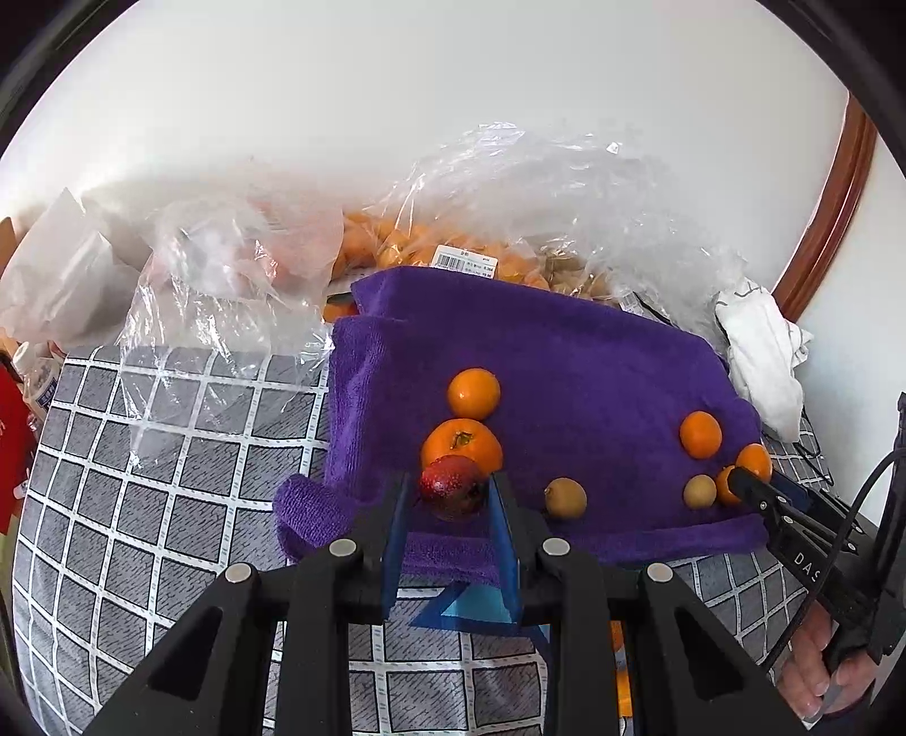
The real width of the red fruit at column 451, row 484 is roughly 2.3 cm.
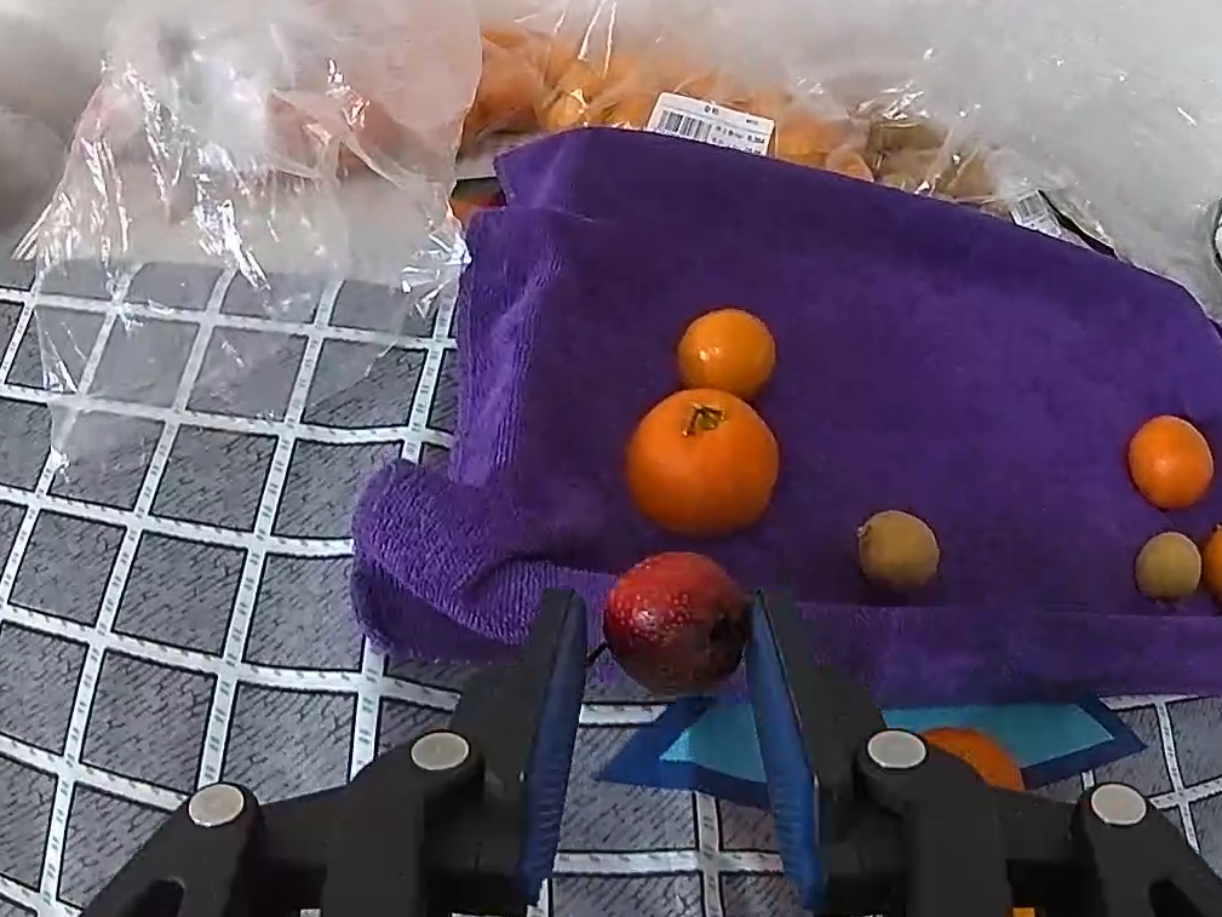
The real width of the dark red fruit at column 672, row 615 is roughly 2.4 cm.
